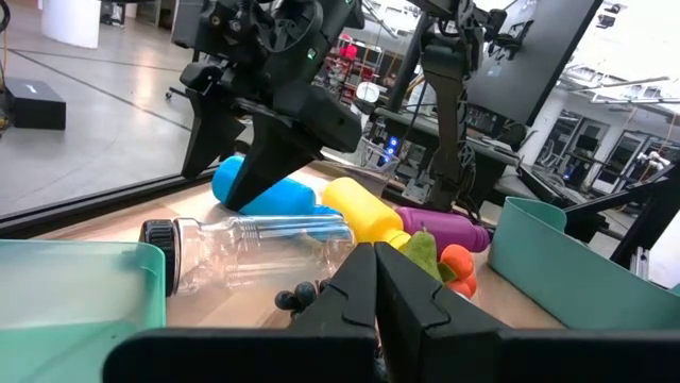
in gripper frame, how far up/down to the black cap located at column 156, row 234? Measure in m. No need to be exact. Down: 0.07 metres
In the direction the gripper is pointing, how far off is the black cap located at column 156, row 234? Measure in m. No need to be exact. Roughly 0.16 metres
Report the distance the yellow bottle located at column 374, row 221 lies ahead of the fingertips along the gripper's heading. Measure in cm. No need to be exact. Roughly 33 centimetres
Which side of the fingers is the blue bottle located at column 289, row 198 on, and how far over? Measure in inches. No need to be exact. Left: 3 inches
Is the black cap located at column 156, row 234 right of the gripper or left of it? Left
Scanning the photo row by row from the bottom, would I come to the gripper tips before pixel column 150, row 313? No
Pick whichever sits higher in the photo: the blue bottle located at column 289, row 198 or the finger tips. The blue bottle located at column 289, row 198
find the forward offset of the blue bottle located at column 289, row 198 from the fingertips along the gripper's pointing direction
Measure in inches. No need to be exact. Roughly 13 inches
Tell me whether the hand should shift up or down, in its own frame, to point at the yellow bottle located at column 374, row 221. Down
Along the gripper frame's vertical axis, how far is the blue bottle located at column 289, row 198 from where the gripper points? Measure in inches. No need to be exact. Down: 4 inches
